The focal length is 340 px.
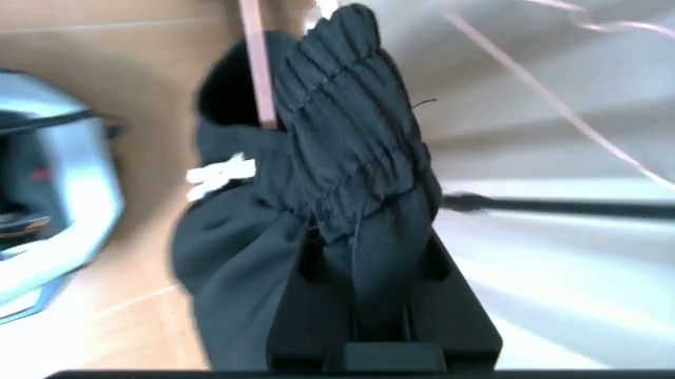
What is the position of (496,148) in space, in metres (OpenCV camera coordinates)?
(0.360, -0.093, 0.757)

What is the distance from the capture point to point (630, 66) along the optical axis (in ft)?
1.580

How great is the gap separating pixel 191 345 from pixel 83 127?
76.5 centimetres

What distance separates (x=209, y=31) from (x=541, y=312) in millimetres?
1276

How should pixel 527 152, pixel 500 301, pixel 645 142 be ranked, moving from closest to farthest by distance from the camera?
pixel 645 142
pixel 527 152
pixel 500 301

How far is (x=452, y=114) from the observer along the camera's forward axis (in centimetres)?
85.9

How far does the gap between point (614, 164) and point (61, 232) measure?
1109 mm

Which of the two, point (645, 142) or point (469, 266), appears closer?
point (645, 142)

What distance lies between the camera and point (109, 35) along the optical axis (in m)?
1.002

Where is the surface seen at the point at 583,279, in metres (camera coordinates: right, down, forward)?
(0.477, 0.173, 0.643)

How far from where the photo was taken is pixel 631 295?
0.570 metres

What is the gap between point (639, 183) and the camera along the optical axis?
503 millimetres

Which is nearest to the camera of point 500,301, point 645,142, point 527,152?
point 645,142

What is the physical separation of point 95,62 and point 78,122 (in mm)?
338

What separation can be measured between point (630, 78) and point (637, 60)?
0.083 ft

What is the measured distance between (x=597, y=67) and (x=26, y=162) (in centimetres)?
113.2

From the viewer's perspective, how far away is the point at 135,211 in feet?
3.441

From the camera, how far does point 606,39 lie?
497 millimetres

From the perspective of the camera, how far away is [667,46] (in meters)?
0.439

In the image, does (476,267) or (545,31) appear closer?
(545,31)

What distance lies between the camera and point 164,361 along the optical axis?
42.83 inches

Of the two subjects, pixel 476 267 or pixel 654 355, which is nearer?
pixel 654 355

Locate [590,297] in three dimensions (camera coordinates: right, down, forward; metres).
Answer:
(0.489, 0.207, 0.642)
